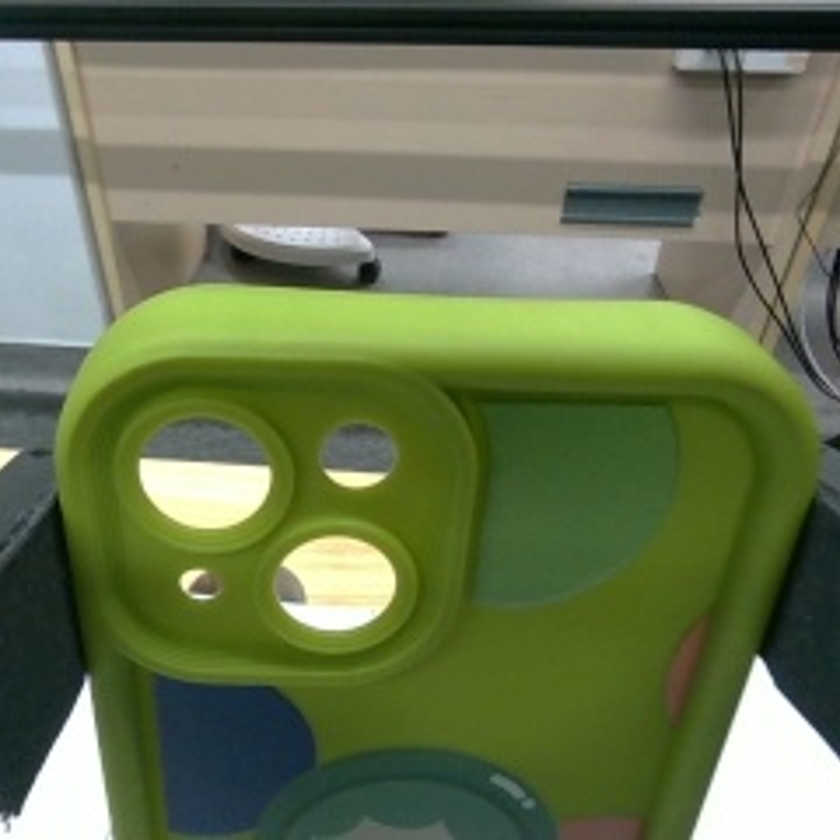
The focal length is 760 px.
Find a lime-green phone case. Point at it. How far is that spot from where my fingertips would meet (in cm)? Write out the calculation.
Where the fingertips would meet: pixel (407, 477), depth ≈ 11.2 cm
Lime-green phone case: pixel (579, 516), depth ≈ 7.7 cm
Ahead = object depth - fingertip depth = 7.7 - 11.2 = -3.5 cm
Right of the fingertips ≈ 1.5 cm
Down from the fingertips ≈ 0.1 cm
Straight-line distance = √(ahead² + right² + down²) = √((-3.5)² + 1.5² + 0.1²) = 3.8 cm
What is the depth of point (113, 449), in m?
0.07
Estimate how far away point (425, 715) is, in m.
0.09
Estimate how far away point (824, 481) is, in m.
0.08
